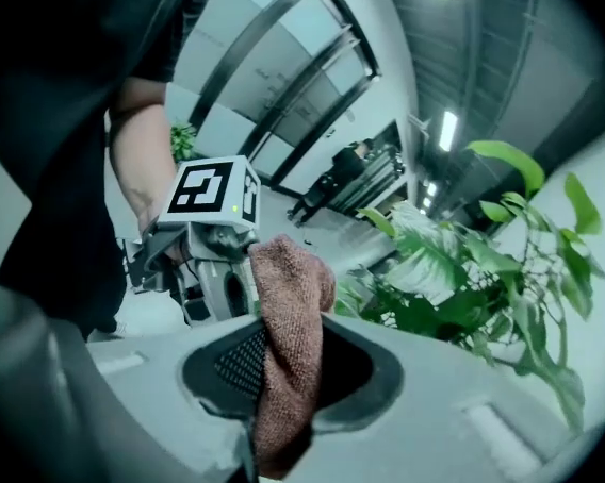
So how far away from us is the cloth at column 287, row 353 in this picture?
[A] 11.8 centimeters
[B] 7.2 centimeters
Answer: [B]
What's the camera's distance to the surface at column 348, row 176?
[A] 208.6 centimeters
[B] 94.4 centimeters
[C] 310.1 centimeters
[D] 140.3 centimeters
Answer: [A]
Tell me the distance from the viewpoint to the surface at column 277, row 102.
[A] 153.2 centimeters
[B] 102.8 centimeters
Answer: [A]
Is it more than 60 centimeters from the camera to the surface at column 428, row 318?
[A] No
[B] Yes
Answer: [A]
